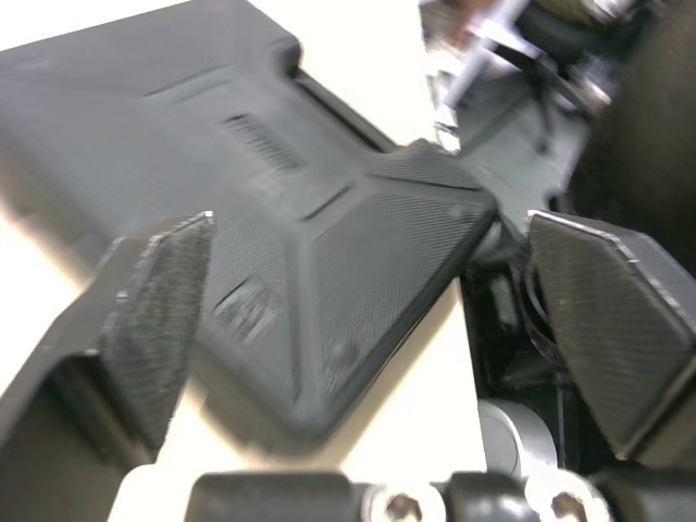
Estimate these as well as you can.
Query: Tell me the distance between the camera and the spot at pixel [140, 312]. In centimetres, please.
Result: Around 6.3 cm
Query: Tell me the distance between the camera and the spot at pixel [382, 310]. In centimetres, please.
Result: Around 23.7 cm
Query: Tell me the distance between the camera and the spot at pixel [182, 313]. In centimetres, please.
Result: Around 7.9 cm
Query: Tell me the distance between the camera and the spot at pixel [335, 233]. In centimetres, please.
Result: Around 25.9 cm
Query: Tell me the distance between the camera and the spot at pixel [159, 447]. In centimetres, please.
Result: Around 7.0 cm
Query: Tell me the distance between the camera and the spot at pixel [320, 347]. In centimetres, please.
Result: Around 21.1 cm
